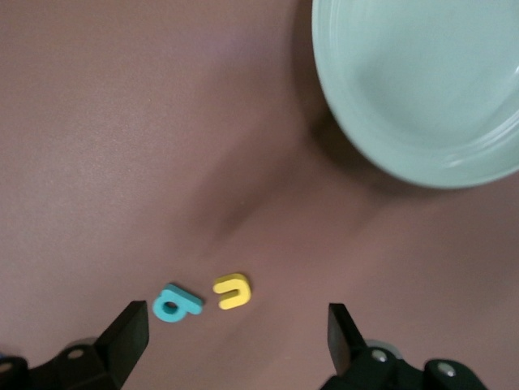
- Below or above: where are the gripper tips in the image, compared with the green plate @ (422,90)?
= below
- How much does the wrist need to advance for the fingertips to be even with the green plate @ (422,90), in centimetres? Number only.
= 6
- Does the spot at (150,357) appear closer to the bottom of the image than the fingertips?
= yes
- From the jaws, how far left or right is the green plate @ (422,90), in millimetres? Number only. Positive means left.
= -118
